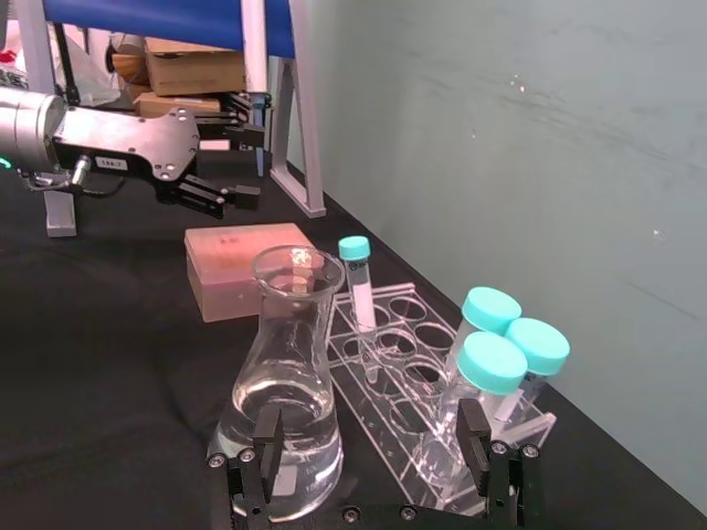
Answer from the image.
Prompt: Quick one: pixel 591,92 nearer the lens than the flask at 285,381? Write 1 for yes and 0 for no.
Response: 0

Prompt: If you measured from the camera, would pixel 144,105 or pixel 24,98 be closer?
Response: pixel 24,98

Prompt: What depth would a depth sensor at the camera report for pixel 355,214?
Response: 52.9 in

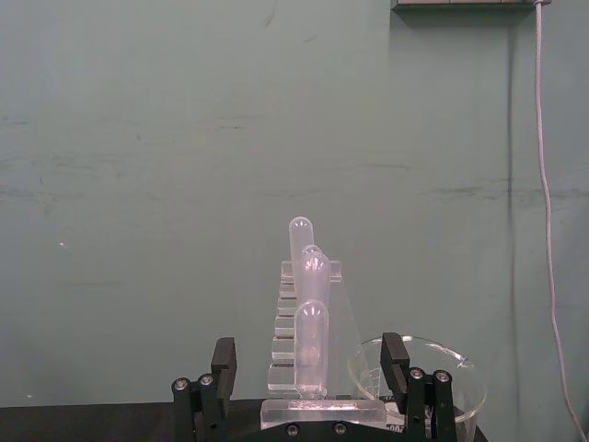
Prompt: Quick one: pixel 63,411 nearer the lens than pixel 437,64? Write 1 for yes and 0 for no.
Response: 1

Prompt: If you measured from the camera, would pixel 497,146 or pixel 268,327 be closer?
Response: pixel 497,146

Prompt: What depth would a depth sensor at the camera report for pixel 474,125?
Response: 26.1 in

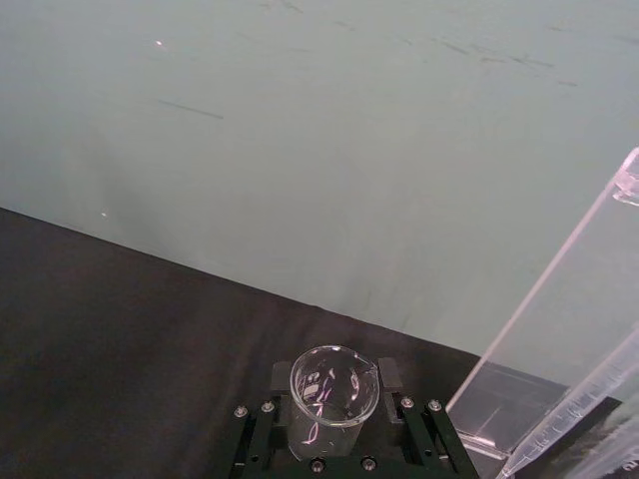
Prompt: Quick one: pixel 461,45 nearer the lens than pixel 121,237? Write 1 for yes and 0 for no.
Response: 1

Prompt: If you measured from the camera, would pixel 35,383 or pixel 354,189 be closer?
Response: pixel 35,383

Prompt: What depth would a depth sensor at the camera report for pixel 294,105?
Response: 23.3 in

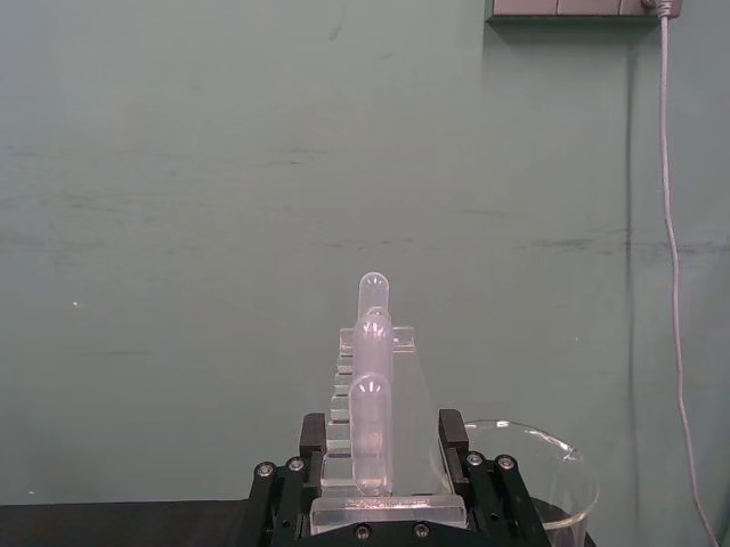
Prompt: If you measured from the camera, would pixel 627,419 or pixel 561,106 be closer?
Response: pixel 561,106

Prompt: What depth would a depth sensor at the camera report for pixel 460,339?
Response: 29.4 in

